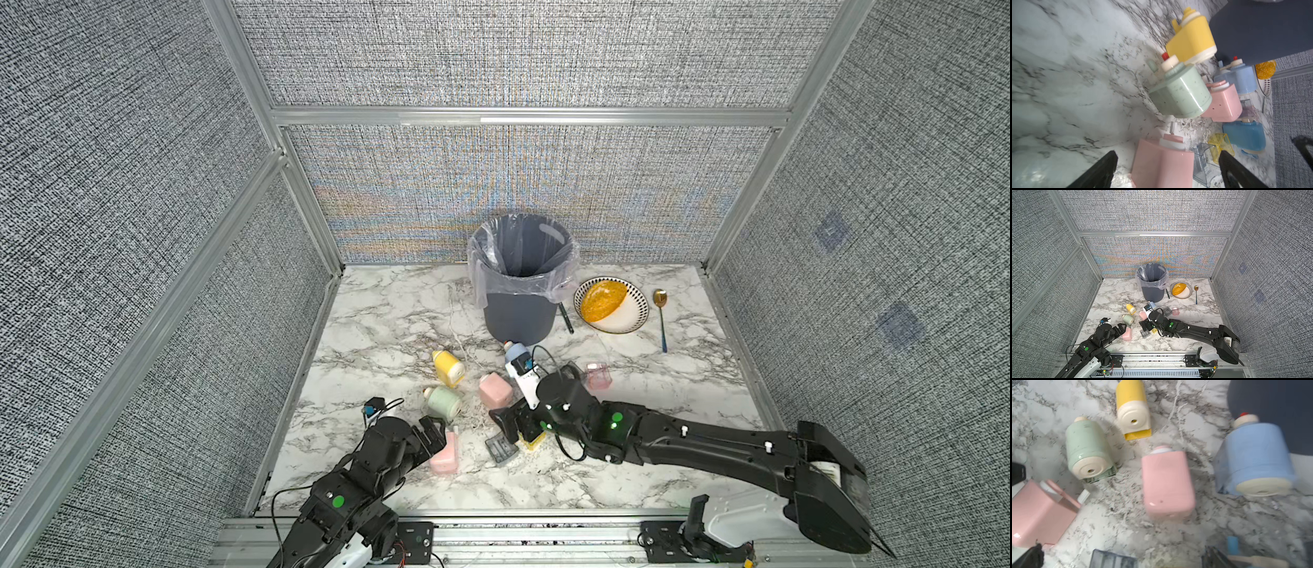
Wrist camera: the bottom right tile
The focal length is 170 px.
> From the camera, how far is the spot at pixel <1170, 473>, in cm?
19.9 centimeters
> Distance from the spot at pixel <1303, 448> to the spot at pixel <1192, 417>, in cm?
15.1 centimeters
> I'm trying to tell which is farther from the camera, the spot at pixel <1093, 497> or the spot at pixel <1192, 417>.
the spot at pixel <1192, 417>
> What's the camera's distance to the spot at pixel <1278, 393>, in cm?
22.8 centimeters
